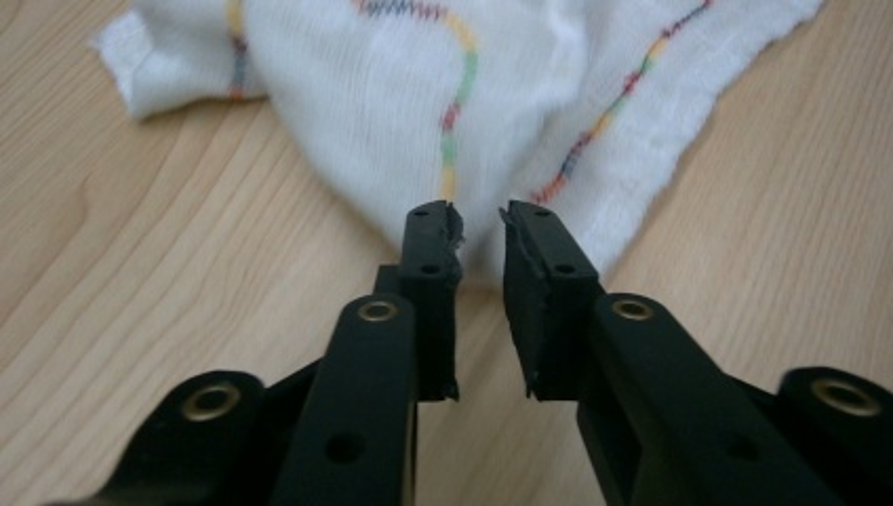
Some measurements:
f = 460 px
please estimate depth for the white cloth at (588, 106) approximately 15.8 cm
